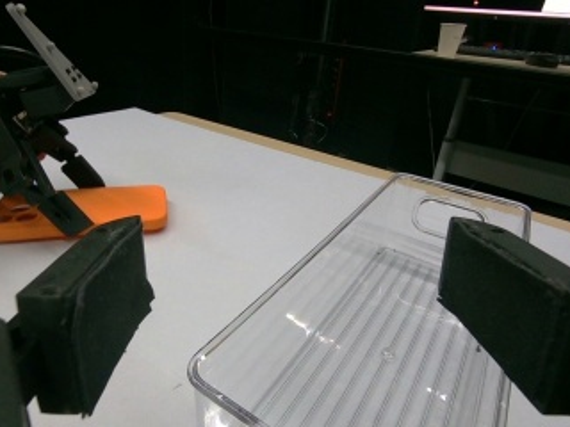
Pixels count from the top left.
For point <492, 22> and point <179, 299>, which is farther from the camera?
Point <492, 22>
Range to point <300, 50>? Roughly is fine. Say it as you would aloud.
Forty-nine inches
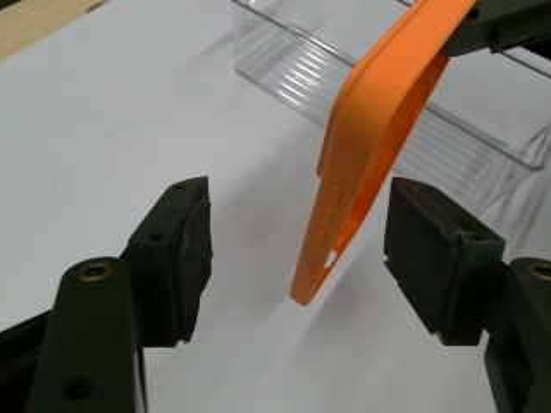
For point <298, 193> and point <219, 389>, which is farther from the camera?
Point <298, 193>
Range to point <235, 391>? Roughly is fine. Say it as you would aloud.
Nine inches
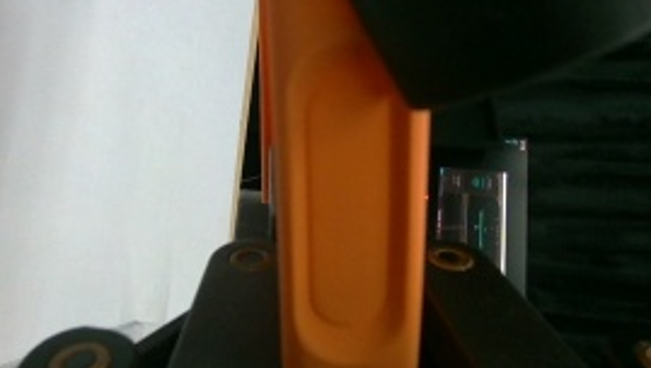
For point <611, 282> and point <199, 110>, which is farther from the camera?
Point <611, 282>
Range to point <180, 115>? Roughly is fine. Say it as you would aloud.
Thirteen inches
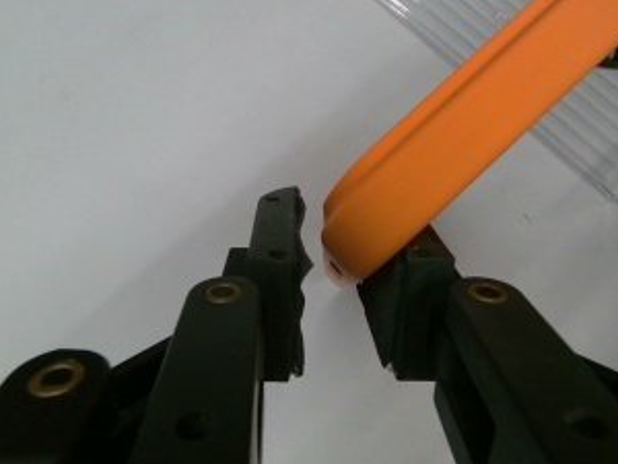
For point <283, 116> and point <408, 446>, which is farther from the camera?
Point <283, 116>
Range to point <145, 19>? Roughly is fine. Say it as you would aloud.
Eleven inches
